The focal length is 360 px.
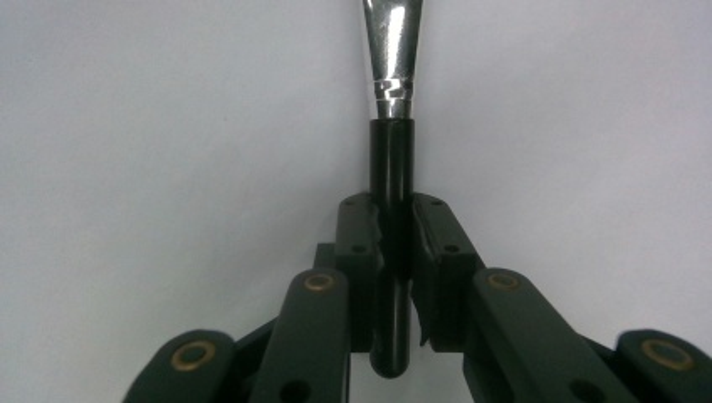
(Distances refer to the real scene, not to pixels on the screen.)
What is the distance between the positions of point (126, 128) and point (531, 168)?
0.121 m

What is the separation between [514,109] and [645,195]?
5.8 cm

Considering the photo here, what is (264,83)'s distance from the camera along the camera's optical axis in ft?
0.334

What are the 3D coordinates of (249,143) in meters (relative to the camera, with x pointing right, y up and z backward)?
(-0.030, 0.016, -0.103)

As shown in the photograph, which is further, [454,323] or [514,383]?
[454,323]

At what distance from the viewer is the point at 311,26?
0.102m

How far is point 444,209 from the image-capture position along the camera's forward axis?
3.41 inches

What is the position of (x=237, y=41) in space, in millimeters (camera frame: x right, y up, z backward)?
(-32, 44, -100)

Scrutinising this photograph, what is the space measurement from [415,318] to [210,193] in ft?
0.220

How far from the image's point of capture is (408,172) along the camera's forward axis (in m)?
0.085

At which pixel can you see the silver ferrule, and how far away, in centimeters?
[390,57], 8.0 centimeters

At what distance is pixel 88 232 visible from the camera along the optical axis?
10.0 cm

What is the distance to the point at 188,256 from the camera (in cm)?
10.4

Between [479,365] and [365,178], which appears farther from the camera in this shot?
[365,178]

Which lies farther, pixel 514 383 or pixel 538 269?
pixel 538 269

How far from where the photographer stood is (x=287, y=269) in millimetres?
109

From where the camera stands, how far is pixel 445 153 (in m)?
0.112

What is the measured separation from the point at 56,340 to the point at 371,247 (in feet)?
0.319
